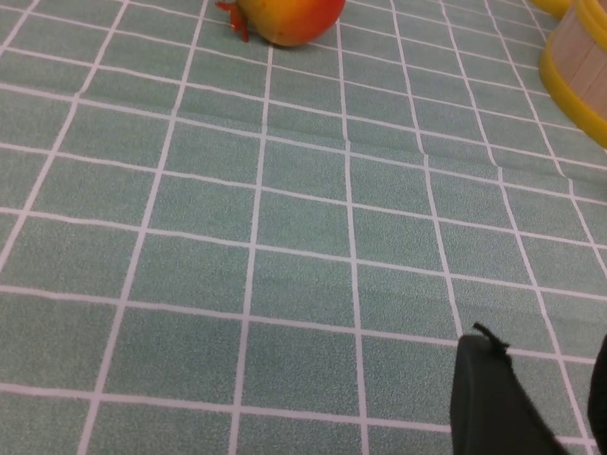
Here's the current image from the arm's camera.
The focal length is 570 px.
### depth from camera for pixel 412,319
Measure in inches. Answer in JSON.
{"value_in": 9.9}

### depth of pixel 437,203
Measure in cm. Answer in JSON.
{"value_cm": 31.2}

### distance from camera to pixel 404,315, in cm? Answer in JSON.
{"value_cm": 25.1}

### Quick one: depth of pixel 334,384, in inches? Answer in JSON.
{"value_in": 8.6}

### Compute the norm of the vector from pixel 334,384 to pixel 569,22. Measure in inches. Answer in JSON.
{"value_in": 13.6}

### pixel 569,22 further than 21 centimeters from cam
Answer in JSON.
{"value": true}

